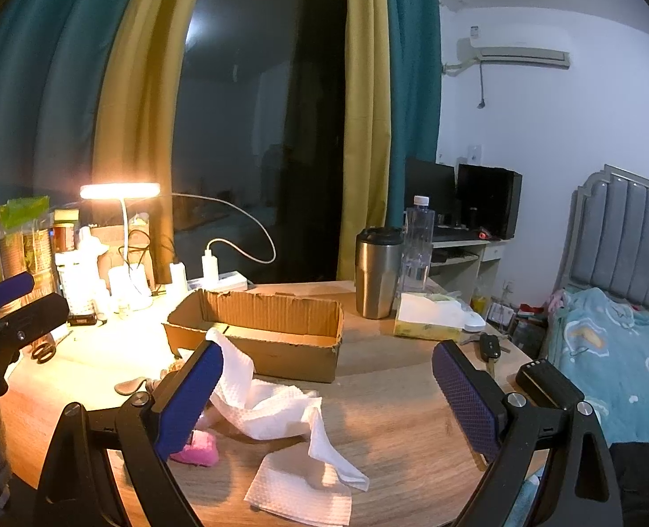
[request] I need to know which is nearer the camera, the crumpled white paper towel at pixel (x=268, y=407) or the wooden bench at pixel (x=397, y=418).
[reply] The crumpled white paper towel.
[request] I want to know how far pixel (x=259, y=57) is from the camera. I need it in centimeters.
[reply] 85.0cm.
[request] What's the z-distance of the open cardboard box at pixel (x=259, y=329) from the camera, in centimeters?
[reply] 46.3cm.
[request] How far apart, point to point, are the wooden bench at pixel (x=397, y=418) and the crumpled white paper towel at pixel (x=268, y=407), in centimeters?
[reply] 15.7cm.
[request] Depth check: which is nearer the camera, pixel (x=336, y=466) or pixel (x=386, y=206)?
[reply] Pixel (x=336, y=466).
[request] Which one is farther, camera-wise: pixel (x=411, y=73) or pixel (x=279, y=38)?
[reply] Pixel (x=411, y=73).
